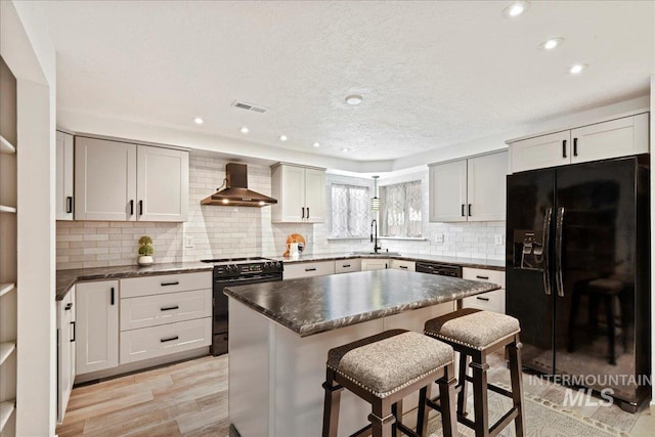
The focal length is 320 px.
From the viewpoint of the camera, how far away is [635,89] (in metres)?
2.53

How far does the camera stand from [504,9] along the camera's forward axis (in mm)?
1619

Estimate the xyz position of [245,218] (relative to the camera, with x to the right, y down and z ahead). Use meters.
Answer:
(-1.10, 0.00, 4.34)

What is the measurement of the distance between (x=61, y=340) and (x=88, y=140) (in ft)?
6.11

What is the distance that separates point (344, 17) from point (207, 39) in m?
0.81

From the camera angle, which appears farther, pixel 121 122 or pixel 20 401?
pixel 121 122

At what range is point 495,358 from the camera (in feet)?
10.5

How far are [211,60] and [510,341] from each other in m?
2.50

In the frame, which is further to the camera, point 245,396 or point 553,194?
point 553,194

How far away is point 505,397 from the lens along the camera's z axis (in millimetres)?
2490

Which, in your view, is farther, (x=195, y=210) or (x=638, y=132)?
(x=195, y=210)

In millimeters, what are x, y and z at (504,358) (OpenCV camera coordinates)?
(1734, 1377, 3178)

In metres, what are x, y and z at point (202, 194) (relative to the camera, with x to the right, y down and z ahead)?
(-1.56, -0.29, 4.02)

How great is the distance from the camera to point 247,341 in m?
1.82

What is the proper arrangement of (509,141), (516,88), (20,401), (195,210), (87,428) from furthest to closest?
(195,210), (509,141), (516,88), (87,428), (20,401)

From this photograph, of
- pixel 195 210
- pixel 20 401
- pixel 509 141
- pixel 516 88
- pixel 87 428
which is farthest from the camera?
pixel 195 210

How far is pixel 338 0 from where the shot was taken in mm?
1570

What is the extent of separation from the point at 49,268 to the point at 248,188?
8.62ft

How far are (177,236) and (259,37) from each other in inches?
105

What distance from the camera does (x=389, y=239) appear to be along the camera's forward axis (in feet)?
18.3

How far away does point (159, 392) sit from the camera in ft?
8.52

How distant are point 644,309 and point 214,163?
432cm

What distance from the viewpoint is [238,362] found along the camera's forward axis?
6.27ft
